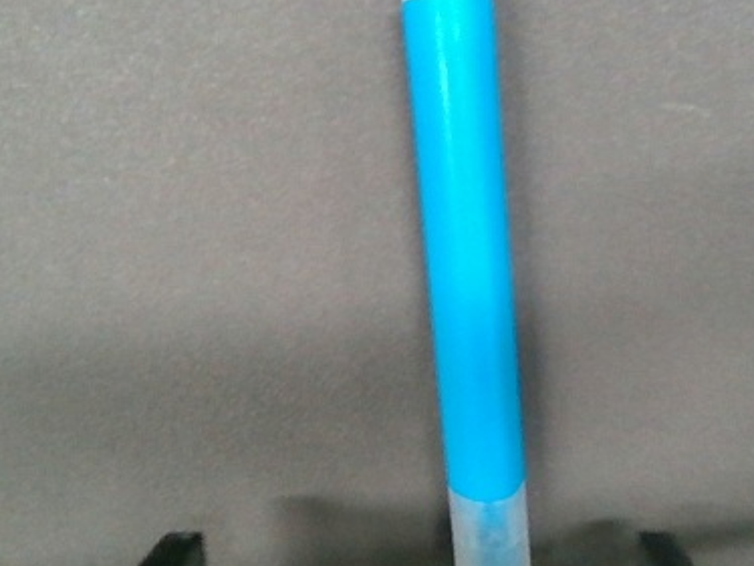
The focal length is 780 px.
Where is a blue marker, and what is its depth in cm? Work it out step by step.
Location: (448, 25)
Opposite edges: (432, 313), (512, 307)
Apparent size = √((512 − 432)² + (313 − 307)²) = 80 px
Real size ≈ 1.4 cm
Distance = focal length × real size ÷ apparent size = 780 × 1.4 ÷ 80 = 13.7 cm
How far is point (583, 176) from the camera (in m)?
0.149
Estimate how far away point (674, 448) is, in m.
0.159
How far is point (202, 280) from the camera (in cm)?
15.9
